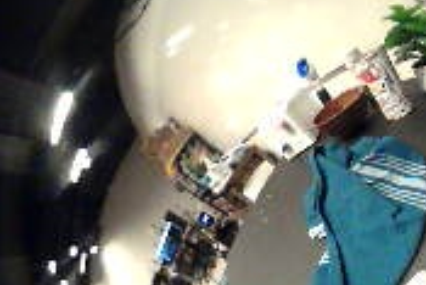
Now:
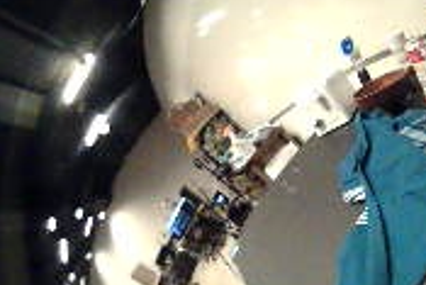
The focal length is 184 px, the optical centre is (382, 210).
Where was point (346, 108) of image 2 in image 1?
[311, 130]
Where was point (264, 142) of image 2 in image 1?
[239, 164]
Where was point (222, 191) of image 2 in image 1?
[207, 211]
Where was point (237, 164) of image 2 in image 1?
[215, 188]
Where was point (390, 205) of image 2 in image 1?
[347, 244]
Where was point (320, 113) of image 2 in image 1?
[285, 136]
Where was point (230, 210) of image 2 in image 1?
[216, 231]
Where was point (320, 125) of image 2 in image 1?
[286, 149]
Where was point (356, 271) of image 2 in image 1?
out of view
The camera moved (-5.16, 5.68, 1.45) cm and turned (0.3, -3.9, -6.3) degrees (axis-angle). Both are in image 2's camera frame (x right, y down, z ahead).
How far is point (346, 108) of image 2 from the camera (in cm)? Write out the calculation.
Same point in image 1: (311, 130)
Lens distortion: too large to triangulate
Depth by eye ≈ 60.7 cm
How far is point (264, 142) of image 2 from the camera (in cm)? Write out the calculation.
Same point in image 1: (239, 164)
Lens distortion: too large to triangulate
Depth by eye ≈ 115.0 cm
